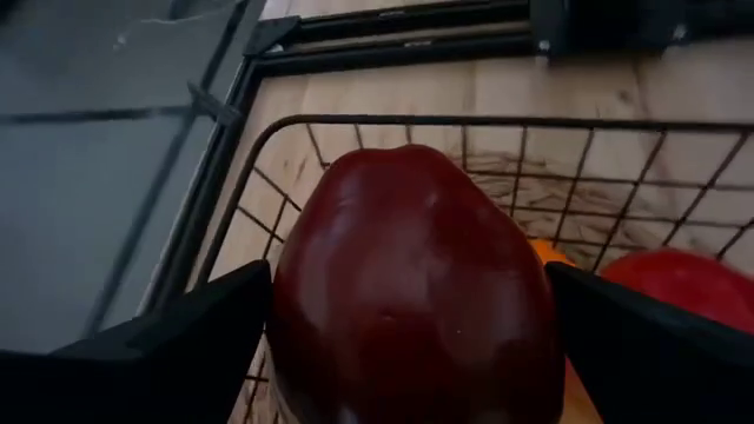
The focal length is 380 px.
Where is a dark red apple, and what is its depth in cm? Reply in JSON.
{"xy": [412, 289], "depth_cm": 7.9}
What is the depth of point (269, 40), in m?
0.439
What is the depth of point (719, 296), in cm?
16.5
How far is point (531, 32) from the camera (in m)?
0.360
